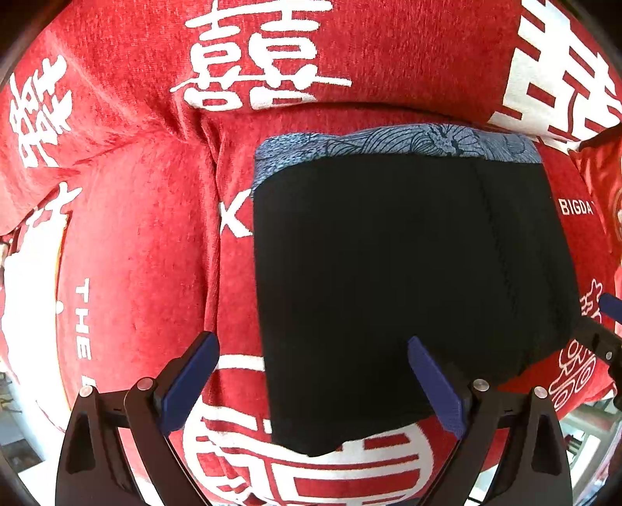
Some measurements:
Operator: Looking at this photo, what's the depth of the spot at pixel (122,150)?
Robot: 24.1 cm.
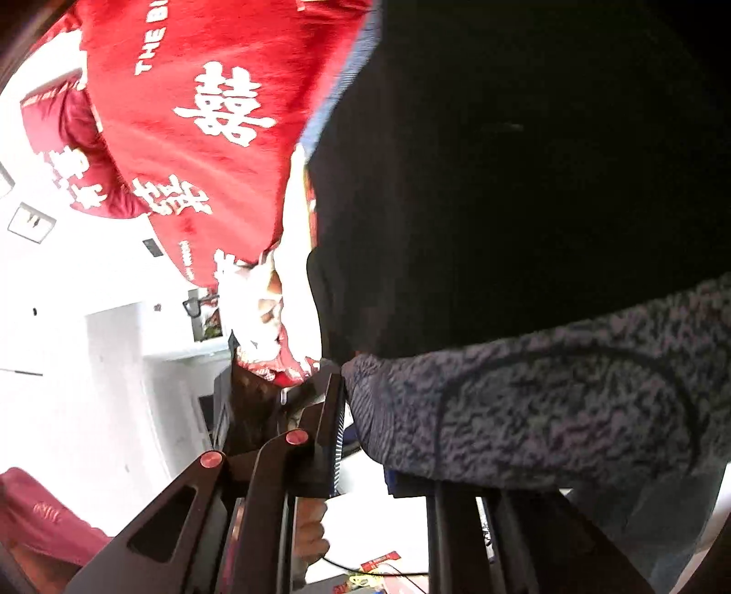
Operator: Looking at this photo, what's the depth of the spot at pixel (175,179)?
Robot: 58.8 cm.
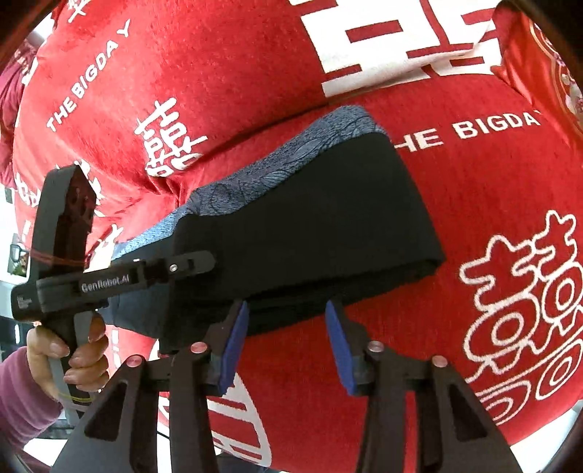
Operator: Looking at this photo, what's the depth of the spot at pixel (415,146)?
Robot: 18.1 cm.
